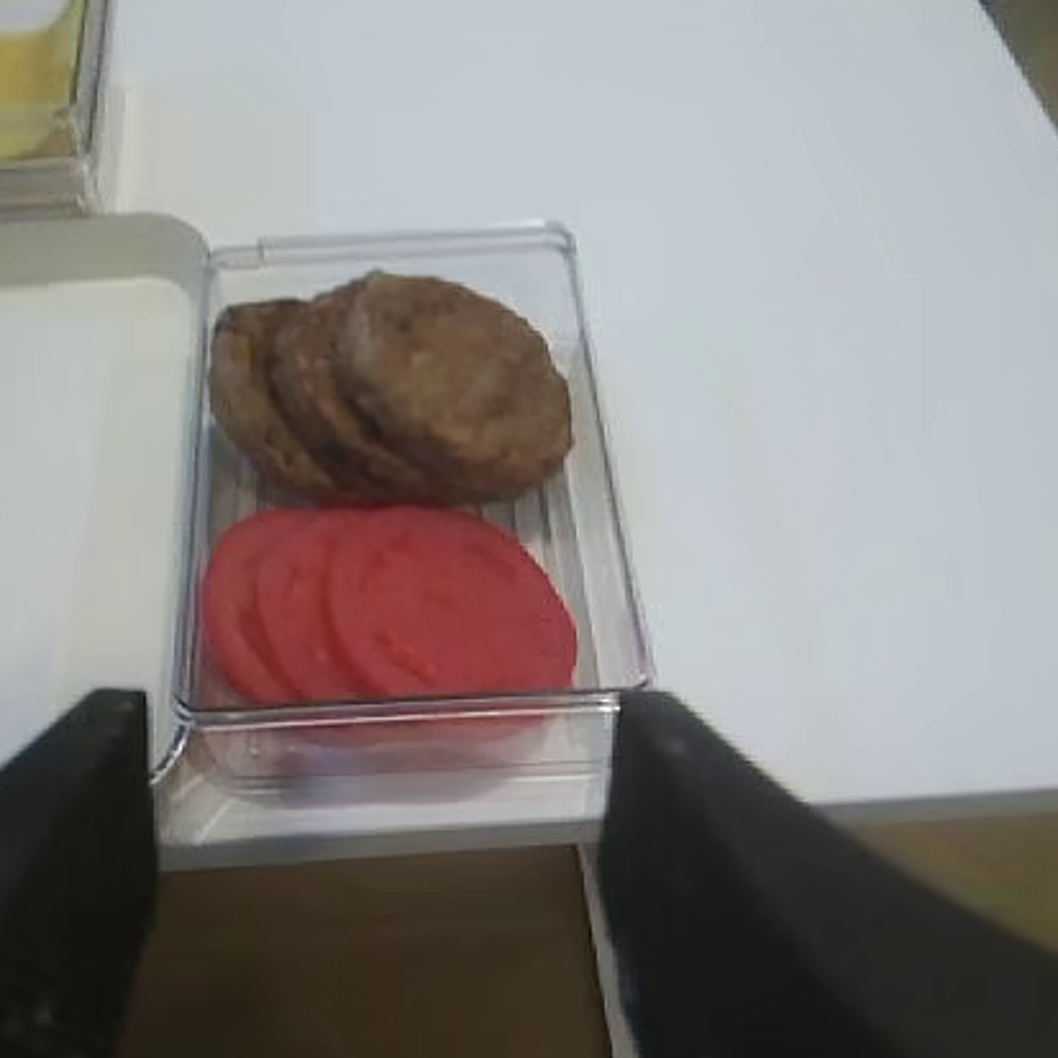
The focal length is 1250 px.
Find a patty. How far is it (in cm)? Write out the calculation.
Position in the image: (441, 365)
Edge pixels: (347, 318), (568, 447)
Apparent span = sqrt((568 - 347)**2 + (447 - 318)**2) = 256 px
True span ~ 8.6 cm
Distance from the camera = focal length * true span / apparent span = 1250 * 8.6 / 256 = 42.0 cm
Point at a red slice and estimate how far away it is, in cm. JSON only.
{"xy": [447, 608], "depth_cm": 38.6}
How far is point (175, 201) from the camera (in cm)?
54.3
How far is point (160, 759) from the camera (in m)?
0.39
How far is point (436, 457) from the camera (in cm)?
39.6
